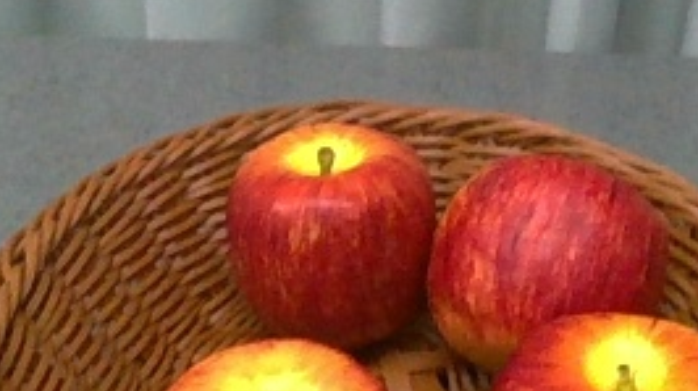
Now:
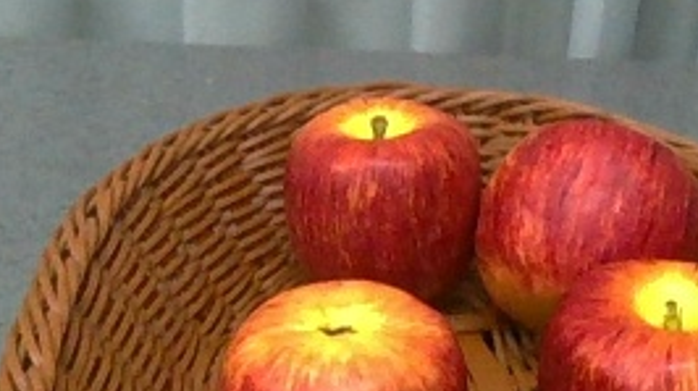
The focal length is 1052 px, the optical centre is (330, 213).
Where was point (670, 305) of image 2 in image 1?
[623, 369]
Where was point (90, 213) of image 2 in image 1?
[17, 260]
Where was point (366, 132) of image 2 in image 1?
[312, 165]
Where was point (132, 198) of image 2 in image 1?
[64, 239]
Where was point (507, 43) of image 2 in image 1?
[483, 34]
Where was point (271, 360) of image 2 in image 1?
out of view
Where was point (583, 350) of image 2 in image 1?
out of view
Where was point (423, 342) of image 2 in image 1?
out of view
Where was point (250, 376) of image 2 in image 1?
out of view
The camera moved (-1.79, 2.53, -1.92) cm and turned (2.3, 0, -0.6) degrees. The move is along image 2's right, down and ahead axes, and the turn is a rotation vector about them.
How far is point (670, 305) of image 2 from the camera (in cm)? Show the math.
In image 1: (623, 369)
Lens distortion: small
Corrected for the turn = (623, 369) rotated by (-2.3, 0, 0.6) degrees = (623, 416)
Disparity in y = 416 - 305 = 111 px
Pixels from centre = 416 - 213 = 203 px
Depth = (focal length * move down - pixels from centre * move ahead) / disparity = (1052 * 2.53 - 203 * (-1.92)) / 111 = (2661.56 - (-389.76)) / 111 = 3051.32 / 111 = 27.5 cm
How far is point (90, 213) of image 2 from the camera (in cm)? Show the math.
In image 1: (17, 260)
Lens distortion: small
Corrected for the turn = (17, 260) rotated by (-2.3, 0, 0.6) degrees = (16, 299)
Disparity in y = 299 - 213 = 86 px
Pixels from centre = 299 - 213 = 86 px
Depth = (focal length * move down - pixels from centre * move ahead) / disparity = (1052 * 2.53 - 86 * (-1.92)) / 86 = (2661.56 - (-165.12)) / 86 = 2826.68 / 86 = 32.9 cm
